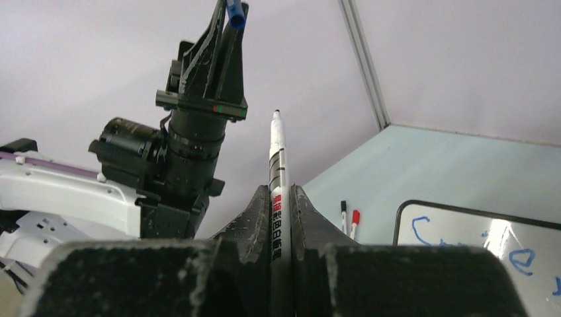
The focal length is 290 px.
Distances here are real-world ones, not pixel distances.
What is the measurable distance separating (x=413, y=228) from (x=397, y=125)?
0.648 m

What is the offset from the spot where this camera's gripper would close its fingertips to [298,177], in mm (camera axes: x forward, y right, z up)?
(729, 49, -39)

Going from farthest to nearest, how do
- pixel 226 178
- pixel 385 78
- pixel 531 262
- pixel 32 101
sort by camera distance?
pixel 385 78
pixel 226 178
pixel 32 101
pixel 531 262

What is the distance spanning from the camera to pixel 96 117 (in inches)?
24.59

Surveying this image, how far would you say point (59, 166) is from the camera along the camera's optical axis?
0.334 m

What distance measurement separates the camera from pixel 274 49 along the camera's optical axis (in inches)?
30.14

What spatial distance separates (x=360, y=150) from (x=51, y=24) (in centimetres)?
78.9

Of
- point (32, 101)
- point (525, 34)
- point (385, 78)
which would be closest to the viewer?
point (525, 34)

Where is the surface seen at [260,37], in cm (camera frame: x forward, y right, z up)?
(74.3, -5.9, 32.0)

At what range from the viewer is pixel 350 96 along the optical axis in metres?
0.903

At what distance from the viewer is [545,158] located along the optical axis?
0.527 meters

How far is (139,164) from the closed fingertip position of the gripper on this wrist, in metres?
0.208

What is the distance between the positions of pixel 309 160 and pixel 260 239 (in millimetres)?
812

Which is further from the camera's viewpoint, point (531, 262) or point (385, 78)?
point (385, 78)

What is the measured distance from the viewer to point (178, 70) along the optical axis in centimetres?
28.2

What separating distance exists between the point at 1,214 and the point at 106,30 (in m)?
0.434

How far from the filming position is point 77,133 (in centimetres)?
61.5

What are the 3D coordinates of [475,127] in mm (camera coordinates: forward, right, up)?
(688, 469, 79)

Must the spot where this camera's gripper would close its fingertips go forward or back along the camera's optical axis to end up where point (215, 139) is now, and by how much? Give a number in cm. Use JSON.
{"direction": "forward", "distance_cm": 15.1}

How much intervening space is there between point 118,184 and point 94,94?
0.405 meters

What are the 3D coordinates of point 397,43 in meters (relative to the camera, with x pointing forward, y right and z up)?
(0.755, 0.305, 0.312)

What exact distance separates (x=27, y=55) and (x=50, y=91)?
7.4 cm

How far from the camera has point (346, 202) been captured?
2.189ft

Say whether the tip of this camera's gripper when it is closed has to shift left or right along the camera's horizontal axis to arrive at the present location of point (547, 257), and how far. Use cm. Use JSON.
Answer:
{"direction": "right", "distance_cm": 21.9}

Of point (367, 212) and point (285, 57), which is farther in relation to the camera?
point (285, 57)

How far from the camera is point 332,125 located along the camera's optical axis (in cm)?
89.5

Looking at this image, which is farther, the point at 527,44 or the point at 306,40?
the point at 306,40
